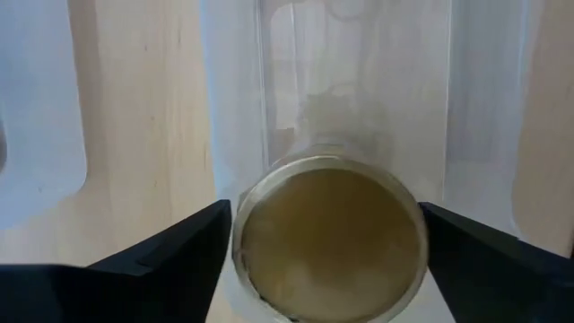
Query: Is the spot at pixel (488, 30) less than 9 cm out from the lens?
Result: No.
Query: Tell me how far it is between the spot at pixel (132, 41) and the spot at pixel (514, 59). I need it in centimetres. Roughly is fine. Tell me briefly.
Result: approx 24 cm
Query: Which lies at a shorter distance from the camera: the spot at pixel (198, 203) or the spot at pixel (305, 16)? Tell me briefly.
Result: The spot at pixel (305, 16) sits closer.
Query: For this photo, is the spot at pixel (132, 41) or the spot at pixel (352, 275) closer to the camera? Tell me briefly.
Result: The spot at pixel (352, 275) is nearer.
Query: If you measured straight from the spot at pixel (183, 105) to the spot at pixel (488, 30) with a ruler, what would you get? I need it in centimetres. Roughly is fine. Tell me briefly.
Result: It comes to 20 cm.
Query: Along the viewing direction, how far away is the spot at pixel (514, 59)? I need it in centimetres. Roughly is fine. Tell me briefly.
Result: Its depth is about 17 cm.
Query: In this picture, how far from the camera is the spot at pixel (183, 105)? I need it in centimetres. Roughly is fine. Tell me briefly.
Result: Maybe 20 cm.
